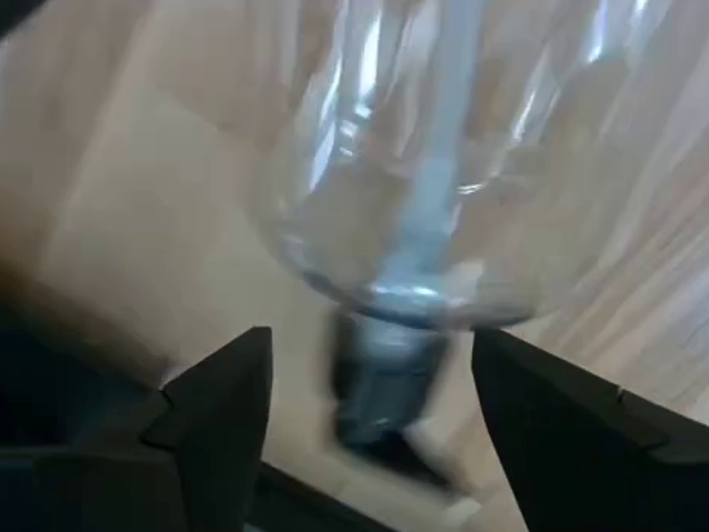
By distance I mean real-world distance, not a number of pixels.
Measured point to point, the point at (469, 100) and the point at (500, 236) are 3.8 centimeters apart.
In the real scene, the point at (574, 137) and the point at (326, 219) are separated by 6.8 centimeters, point to point.
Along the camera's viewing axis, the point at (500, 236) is 14.2 centimeters out.
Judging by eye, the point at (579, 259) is 14.4 centimeters from the camera.
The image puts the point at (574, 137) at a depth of 13.0 centimeters.
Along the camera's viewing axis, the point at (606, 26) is 12.0 centimeters out.
